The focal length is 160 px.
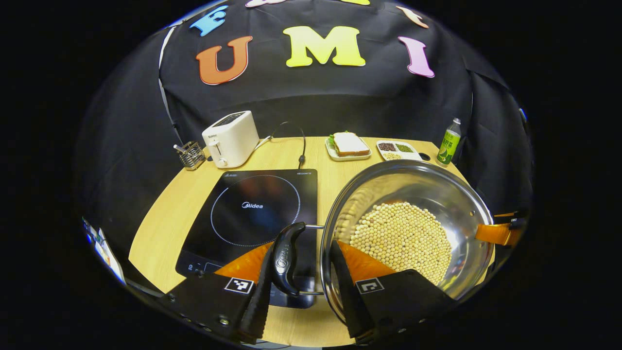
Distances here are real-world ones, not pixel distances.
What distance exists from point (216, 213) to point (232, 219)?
0.151 feet

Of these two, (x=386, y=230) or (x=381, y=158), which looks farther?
(x=381, y=158)

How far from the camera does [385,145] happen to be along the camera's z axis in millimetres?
501

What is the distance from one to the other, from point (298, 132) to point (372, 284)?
2.267 feet

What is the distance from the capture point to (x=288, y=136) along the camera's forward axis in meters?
0.688

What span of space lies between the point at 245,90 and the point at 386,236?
73.5 cm

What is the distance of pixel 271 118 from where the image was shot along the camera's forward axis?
2.081 ft

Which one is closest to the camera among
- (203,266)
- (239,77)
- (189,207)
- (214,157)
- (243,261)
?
(243,261)

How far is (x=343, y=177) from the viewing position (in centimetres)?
41.2

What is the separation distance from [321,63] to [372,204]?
2.071 feet

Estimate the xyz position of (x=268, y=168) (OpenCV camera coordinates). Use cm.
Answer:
(-12.5, -2.9, 46.2)

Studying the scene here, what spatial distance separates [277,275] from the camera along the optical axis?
0.096 meters

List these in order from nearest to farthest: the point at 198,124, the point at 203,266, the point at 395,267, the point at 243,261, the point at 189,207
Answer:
the point at 243,261 → the point at 395,267 → the point at 203,266 → the point at 189,207 → the point at 198,124

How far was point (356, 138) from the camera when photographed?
1.666ft

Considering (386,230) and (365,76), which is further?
(365,76)

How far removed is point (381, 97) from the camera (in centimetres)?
55.7

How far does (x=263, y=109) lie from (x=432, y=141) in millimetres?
893

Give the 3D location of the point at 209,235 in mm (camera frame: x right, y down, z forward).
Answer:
(-187, 122, 227)

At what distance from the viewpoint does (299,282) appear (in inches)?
6.40

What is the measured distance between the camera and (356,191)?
181mm

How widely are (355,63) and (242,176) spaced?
659mm

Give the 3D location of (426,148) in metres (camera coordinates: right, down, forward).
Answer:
(0.479, -0.134, 0.494)

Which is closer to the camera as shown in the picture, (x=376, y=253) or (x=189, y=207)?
(x=376, y=253)
